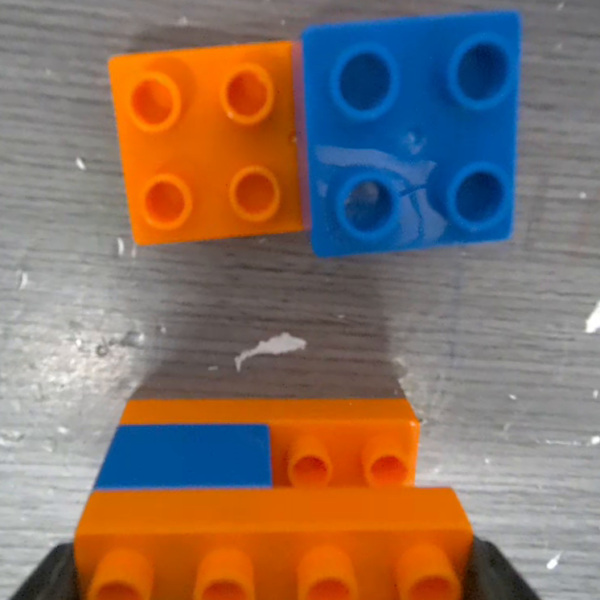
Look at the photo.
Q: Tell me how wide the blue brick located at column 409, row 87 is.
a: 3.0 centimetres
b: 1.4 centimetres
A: a
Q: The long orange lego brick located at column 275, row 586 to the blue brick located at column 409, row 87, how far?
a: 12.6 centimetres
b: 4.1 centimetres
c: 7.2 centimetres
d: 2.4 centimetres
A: c
